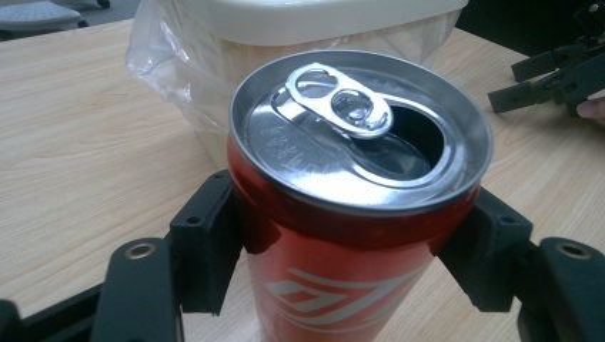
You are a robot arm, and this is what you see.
From the camera's point of view, which is nearer: the white square bin at (314, 22) or the red drink can at (350, 214)?
the red drink can
Of point (562, 49) and point (200, 89), which sits deeper in the scene?
point (562, 49)
depth check: point (197, 73) beyond point (22, 244)? Return a boolean.
false
In the actual world, the white square bin at (314, 22) is how far from the red drink can at (350, 214) (inches)? Roughly is fine.
approx. 4 in
depth from camera for point (22, 274)
Measure in inches. Roughly is fine.
approx. 7 in
Pick the farther one: point (512, 228) or point (541, 114).
point (541, 114)
I need the actual distance from point (22, 244) to point (512, 228), not the on-screen one. Measure in inches. Roughly is fine.
approx. 11 in
